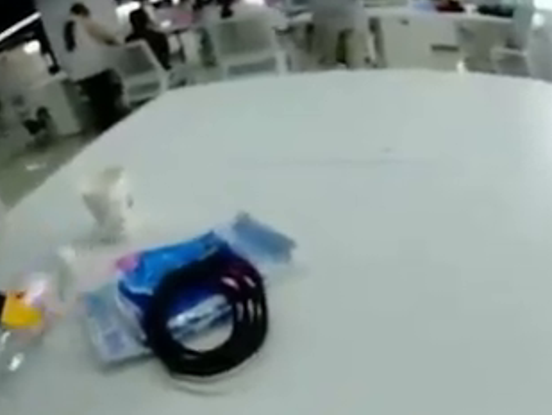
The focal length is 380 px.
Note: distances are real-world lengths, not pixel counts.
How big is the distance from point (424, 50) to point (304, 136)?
2831 millimetres

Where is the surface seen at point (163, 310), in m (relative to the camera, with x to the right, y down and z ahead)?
(-0.096, 0.089, 0.307)

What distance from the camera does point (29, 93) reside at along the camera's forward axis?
141.71 inches

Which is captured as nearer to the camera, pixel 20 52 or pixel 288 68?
pixel 288 68

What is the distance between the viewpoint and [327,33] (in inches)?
105.13

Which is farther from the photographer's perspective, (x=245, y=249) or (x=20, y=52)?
(x=20, y=52)

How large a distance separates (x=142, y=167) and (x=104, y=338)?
43.3 cm

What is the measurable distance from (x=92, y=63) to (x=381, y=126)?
9.630 feet

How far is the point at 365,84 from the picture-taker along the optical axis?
0.913 meters

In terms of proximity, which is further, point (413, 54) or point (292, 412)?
point (413, 54)

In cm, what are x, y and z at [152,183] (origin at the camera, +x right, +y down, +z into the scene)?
(-20.2, -4.2, 60.2)

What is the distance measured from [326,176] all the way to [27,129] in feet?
14.977

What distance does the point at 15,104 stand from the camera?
3892 millimetres

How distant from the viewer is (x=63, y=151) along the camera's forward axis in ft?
11.081

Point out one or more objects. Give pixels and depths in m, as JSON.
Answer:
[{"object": "table", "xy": [456, 272], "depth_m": 0.338}, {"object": "bottle", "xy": [20, 330], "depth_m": 0.281}]

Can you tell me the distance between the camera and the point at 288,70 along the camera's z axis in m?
2.746

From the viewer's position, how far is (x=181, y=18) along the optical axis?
333.8cm

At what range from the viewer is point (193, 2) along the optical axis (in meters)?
3.255
